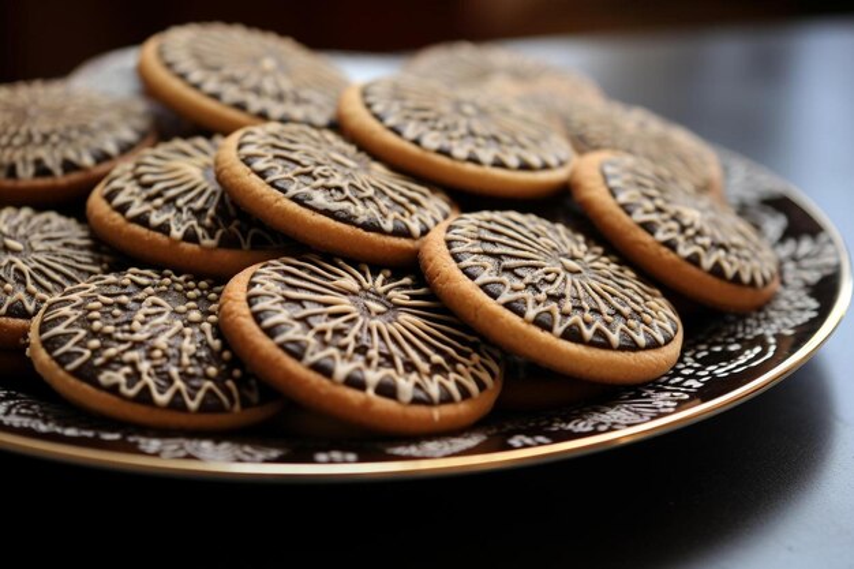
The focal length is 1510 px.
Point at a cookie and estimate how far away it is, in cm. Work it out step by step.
Pixel: (360, 344)
Endpoints: (224, 292), (494, 396)
Size in the image = √((494 - 224)² + (396 - 292)²) = 289 px
Physical size ≈ 6.2 cm
Depth = focal length × physical size / size in the image = 1510 × 6.2 / 289 = 32.4 cm
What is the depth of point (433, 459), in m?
0.298
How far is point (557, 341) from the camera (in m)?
0.332
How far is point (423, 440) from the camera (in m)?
0.313
